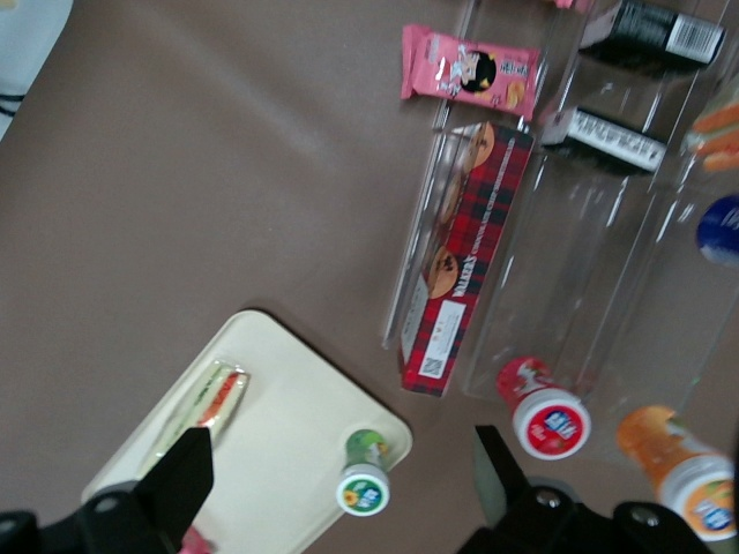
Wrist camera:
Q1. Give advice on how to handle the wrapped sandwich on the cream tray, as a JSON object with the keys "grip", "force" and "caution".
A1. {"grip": "close the fingers across its narrow width", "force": "gentle", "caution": "avoid squashing the soft filling or tearing the clear wrapper"}

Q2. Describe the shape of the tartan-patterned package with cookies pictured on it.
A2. It is a long, narrow rectangular box.

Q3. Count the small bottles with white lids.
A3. Three bottles

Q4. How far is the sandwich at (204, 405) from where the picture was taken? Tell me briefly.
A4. Its depth is about 19.8 inches.

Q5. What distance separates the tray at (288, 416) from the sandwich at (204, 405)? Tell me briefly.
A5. Looks like 3.8 inches.

